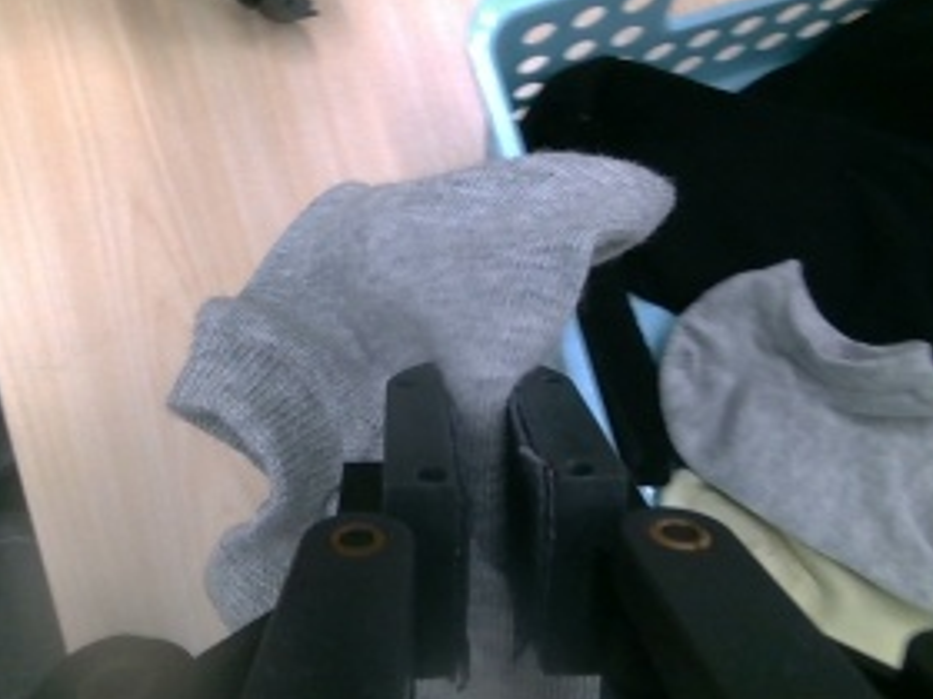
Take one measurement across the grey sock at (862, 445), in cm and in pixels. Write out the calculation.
Real span ≈ 7.4 cm
Edges: (802, 541), (924, 347)
Span in pixels = √((924 − 802)² + (541 − 347)²) = 229 px
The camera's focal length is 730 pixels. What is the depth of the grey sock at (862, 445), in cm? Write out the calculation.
Depth = focal length × real span ÷ span in pixels = 730 × 7.4 ÷ 229 = 23.6 cm
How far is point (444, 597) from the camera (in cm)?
7.9
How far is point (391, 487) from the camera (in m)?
0.08
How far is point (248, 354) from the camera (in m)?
0.14
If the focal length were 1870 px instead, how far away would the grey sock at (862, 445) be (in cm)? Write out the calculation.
Depth = focal length × real span ÷ span in pixels = 1870 × 7.4 ÷ 229 = 60.4 cm
